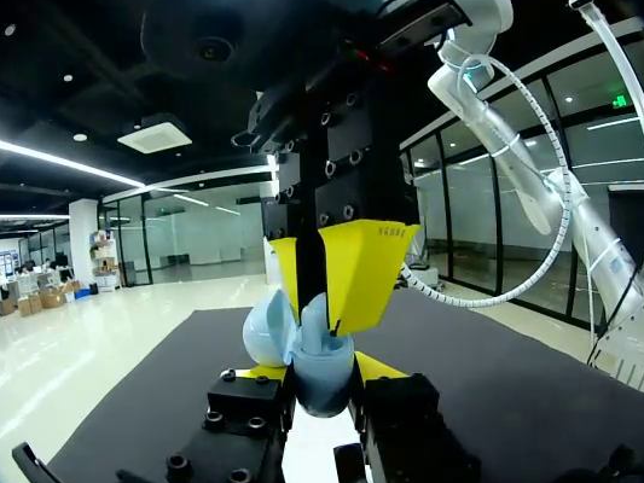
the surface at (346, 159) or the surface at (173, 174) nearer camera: the surface at (346, 159)
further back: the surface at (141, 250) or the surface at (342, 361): the surface at (141, 250)
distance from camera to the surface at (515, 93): 1.74 meters
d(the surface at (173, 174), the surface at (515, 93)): 5.74 meters
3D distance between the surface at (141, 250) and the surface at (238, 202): 2.42 meters
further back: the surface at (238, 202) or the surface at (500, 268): the surface at (238, 202)
